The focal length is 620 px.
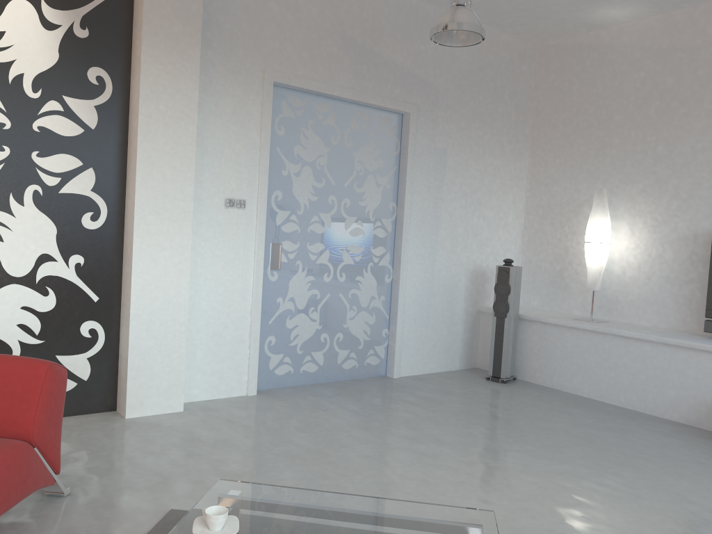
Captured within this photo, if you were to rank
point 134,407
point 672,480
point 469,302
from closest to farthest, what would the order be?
point 672,480, point 134,407, point 469,302

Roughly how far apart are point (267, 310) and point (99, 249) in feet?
4.68

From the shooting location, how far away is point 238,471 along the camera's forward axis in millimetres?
3331

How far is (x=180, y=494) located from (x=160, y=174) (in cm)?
211

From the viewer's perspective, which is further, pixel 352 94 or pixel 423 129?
pixel 423 129

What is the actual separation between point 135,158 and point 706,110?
4683 millimetres

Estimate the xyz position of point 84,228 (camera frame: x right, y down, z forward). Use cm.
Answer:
(-179, -25, 406)

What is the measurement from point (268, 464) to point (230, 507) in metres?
1.24

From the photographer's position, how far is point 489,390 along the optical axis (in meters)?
5.54

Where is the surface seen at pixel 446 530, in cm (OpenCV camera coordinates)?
(32, 93, 217)

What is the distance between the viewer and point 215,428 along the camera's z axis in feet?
13.2

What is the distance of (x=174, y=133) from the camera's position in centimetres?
416

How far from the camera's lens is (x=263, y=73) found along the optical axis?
475 cm

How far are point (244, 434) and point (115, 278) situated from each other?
1.38 metres

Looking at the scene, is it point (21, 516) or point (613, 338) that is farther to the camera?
point (613, 338)

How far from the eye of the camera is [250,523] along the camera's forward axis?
7.01ft

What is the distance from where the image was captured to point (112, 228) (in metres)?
4.16

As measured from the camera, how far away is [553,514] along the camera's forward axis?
3.04 m

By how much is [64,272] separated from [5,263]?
0.34 metres

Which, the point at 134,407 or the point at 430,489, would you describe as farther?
the point at 134,407

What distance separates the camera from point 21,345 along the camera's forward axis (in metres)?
3.88

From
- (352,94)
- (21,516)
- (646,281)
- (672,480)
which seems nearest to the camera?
(21,516)

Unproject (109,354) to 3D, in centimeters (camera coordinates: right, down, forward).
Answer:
(-168, 60, 421)
